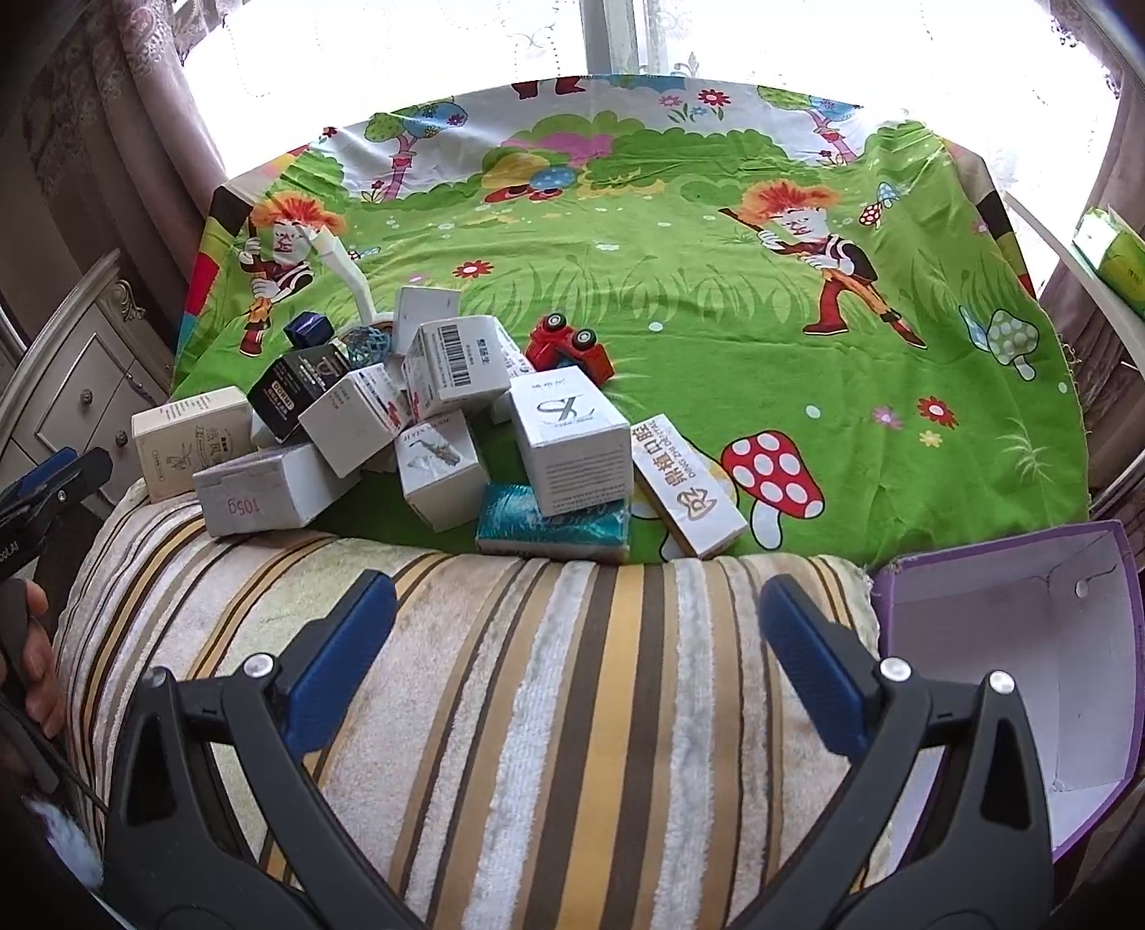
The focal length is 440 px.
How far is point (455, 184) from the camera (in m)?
0.492
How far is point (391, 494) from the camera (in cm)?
24.5
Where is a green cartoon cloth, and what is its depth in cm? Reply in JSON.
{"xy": [788, 279], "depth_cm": 32.9}
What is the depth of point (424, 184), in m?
0.494
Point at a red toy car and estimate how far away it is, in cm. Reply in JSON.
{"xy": [554, 343], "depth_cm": 26.3}
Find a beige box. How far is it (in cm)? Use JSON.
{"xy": [705, 521], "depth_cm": 19.9}
